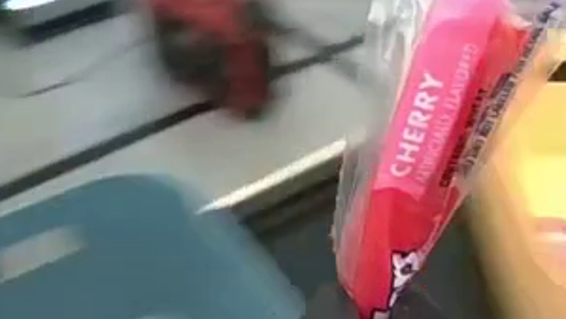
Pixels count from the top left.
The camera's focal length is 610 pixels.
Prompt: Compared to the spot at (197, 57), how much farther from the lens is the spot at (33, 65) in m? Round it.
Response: 0.4 m

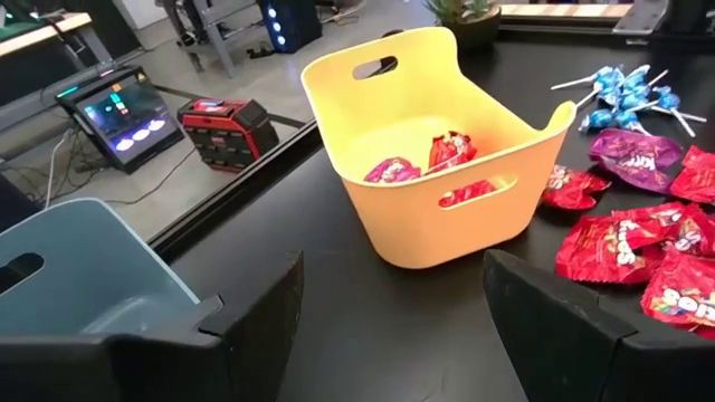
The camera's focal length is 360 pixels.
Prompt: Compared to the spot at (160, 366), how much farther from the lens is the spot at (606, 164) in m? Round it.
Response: 0.3 m

